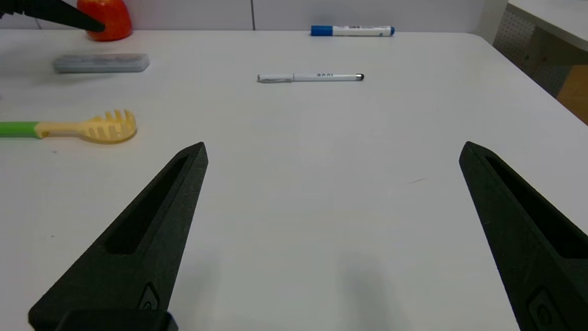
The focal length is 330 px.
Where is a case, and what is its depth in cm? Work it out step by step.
Pixel: (102, 63)
Edge pixels: (52, 64), (149, 63)
Apparent size = √((149 − 52)² + (64 − 63)²) = 97 px
Actual size ≈ 12.9 cm
Depth = focal length × actual size / apparent size = 330 × 12.9 / 97 = 43.9 cm
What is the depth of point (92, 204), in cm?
25.8
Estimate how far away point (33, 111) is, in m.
0.379
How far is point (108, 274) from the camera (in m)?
0.067
